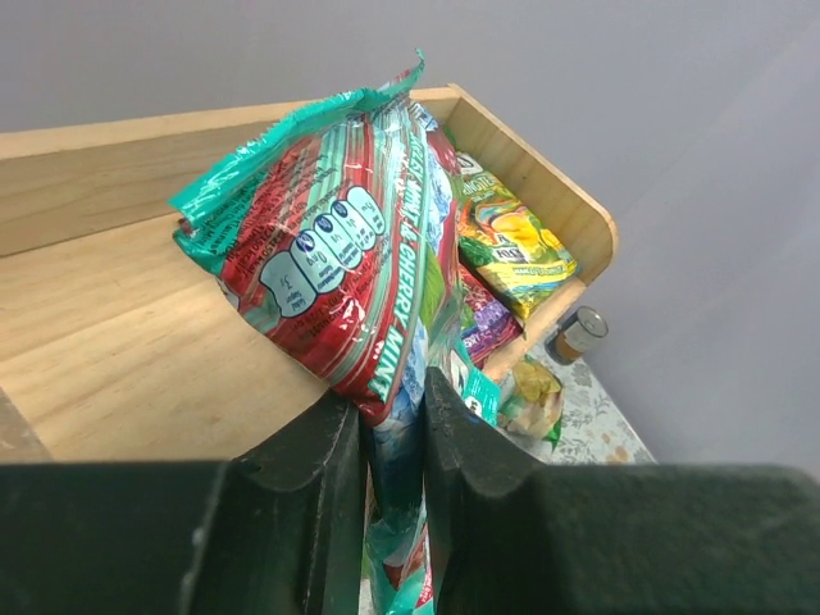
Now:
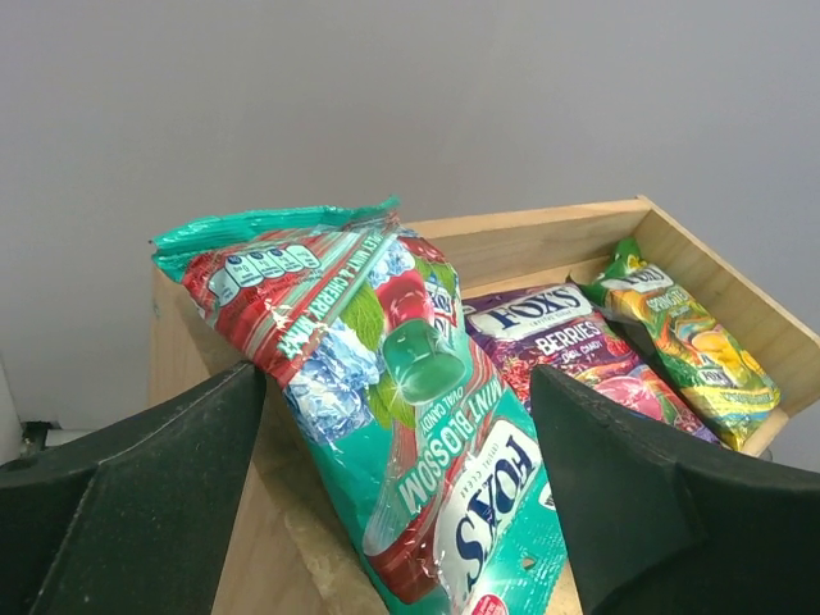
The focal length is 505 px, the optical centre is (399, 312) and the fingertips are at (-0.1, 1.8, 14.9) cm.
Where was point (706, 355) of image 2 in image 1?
[503, 235]
